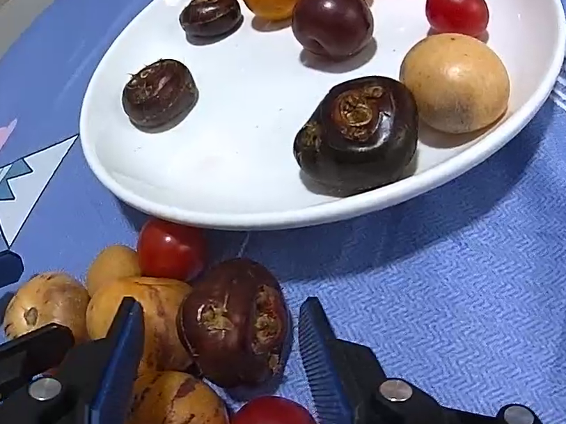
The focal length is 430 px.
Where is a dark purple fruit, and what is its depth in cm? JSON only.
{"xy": [236, 329], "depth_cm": 11.9}
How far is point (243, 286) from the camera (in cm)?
13.0
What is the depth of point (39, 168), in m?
0.292
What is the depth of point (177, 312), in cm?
13.4
